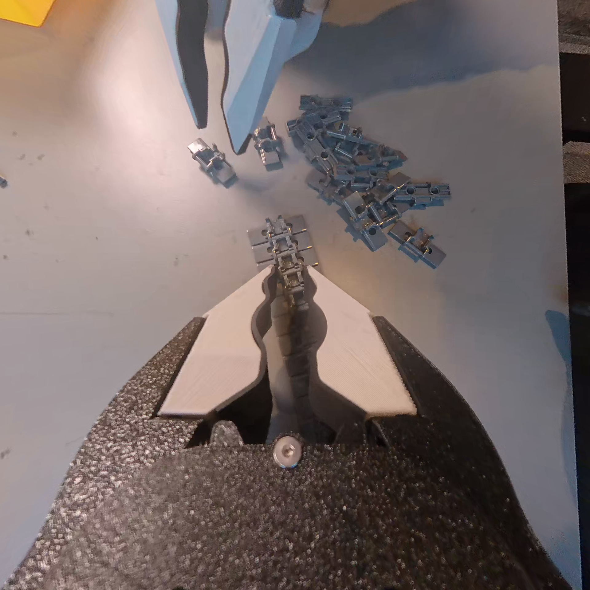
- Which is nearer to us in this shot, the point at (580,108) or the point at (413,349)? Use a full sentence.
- Out of the point at (580,108) and the point at (413,349), closest to the camera is the point at (413,349).
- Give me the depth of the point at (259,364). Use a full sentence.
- Seen from the camera, the point at (259,364) lies at a depth of 3.0 inches.
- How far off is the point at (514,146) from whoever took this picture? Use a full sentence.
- Seen from the camera, the point at (514,146) lies at a depth of 7.0 inches.
